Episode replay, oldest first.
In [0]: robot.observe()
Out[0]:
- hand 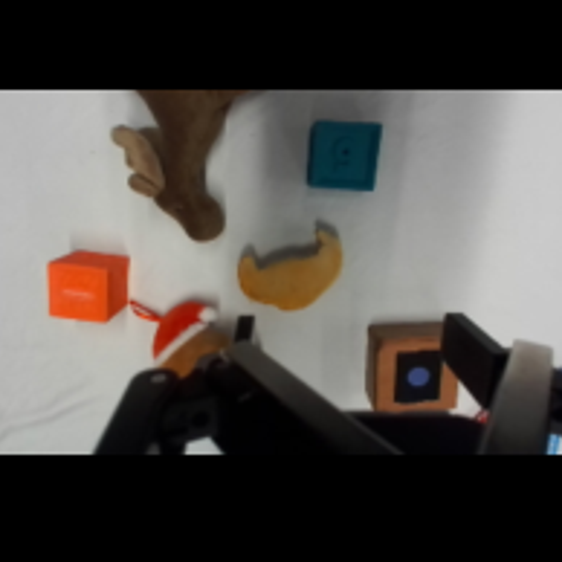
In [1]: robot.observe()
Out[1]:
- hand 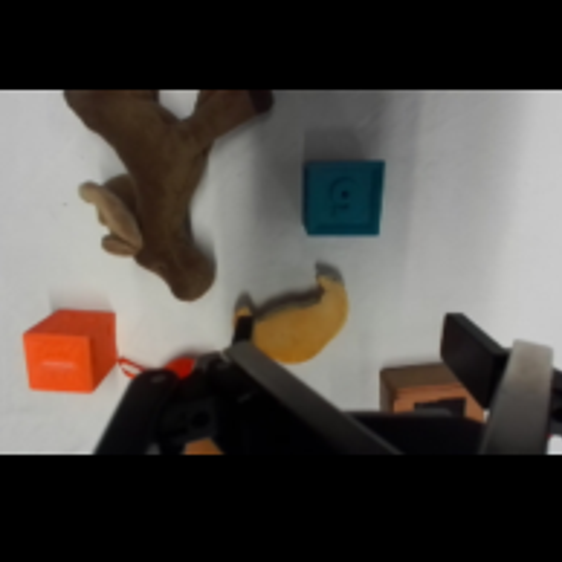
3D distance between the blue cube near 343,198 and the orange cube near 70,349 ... 10 inches
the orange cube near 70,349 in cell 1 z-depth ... 12 inches
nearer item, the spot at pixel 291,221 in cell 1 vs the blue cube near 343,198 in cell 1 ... the blue cube near 343,198 in cell 1
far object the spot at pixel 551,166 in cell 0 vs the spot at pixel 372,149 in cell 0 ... the spot at pixel 551,166 in cell 0
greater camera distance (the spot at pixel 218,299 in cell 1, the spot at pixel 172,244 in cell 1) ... the spot at pixel 218,299 in cell 1
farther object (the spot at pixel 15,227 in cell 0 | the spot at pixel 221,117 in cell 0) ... the spot at pixel 15,227 in cell 0
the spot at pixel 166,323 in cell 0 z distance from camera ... 14 inches
